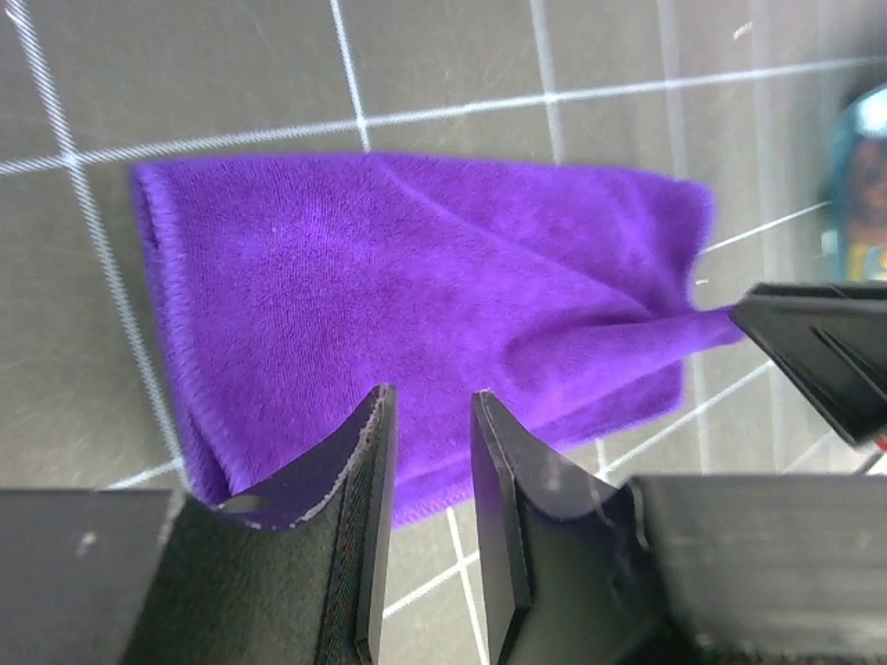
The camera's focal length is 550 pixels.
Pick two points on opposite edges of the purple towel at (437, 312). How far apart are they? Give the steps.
Real size ≈ 15.6 cm
Endpoints: (435, 159), (440, 509)
Size in pixels = √((440 - 435)² + (509 - 159)²) = 350 px
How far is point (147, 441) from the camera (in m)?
0.192
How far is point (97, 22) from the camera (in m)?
0.172
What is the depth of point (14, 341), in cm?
16.8
